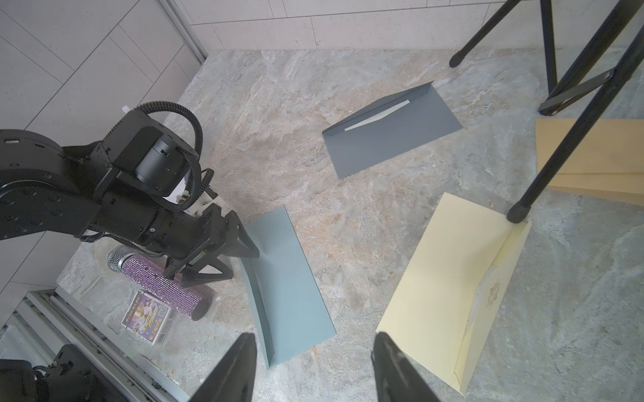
Q: Could the fingertips reach the teal envelope @ (286, 278) by traveling at most 670 mm in a straight line? Answer in JSON.
A: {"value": true}
Q: what side of the gripper is the cream envelope @ (449, 278) on, horizontally speaking, in this image? Answer in JSON.
A: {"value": "right"}
